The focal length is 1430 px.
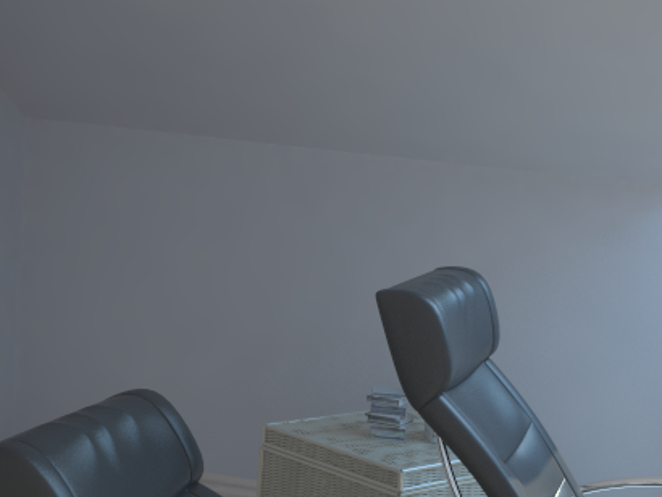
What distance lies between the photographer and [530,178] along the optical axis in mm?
5835

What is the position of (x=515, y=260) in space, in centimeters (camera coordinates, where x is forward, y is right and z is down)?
(588, 76, 5)

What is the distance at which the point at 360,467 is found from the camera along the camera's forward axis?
498 cm

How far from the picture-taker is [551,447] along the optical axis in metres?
4.32

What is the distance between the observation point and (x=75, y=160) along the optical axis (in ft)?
21.1

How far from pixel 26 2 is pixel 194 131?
980 mm

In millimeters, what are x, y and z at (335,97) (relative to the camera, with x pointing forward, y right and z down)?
(5630, 21, -577)

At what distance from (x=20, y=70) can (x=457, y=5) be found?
2.08 m

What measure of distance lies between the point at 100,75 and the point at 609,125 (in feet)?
6.69

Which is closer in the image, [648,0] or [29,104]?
[648,0]

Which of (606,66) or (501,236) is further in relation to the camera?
(501,236)

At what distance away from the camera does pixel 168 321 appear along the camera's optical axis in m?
6.36

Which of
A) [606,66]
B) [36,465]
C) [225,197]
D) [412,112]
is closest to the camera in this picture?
[36,465]

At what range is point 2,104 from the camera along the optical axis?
6.29 m

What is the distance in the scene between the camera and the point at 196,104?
5.97 metres

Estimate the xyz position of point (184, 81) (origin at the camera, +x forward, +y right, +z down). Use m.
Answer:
(5.80, -0.56, -0.65)

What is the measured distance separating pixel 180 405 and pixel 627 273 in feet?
6.74

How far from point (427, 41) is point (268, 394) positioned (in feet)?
6.22

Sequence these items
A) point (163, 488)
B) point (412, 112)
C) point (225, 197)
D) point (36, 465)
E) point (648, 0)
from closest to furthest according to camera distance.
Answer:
point (36, 465) < point (163, 488) < point (648, 0) < point (412, 112) < point (225, 197)

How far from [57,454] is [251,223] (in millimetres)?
3128

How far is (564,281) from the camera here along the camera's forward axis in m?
5.83

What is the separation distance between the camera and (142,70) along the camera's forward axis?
579cm
